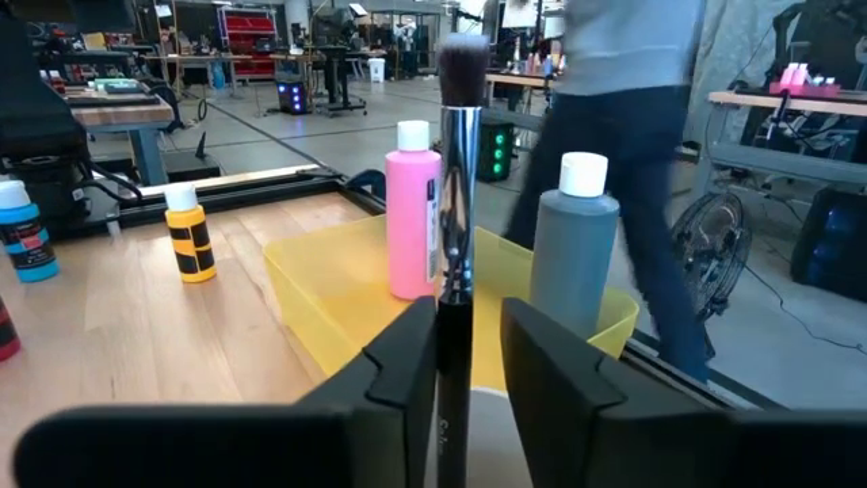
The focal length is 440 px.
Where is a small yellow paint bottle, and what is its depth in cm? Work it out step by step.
Position in the image: (184, 214)
Edge pixels: (176, 183), (202, 281)
Size in the image = √((202 − 176)² + (281 − 183)²) = 101 px
Real size ≈ 10.1 cm
Distance = focal length × real size / size in the image = 440 × 10.1 / 101 = 44.0 cm
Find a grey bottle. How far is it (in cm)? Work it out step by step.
Position in the image: (576, 225)
Edge pixels: (536, 238), (611, 249)
Size in the image = √((611 − 536)² + (249 − 238)²) = 76 px
Real size ≈ 3.8 cm
Distance = focal length × real size / size in the image = 440 × 3.8 / 76 = 22.0 cm
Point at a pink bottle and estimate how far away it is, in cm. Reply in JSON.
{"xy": [413, 163], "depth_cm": 34.6}
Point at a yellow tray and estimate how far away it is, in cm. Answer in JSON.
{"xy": [327, 265], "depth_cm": 42.2}
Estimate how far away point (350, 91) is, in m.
5.759
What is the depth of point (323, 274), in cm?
42.1
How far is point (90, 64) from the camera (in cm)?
228.5
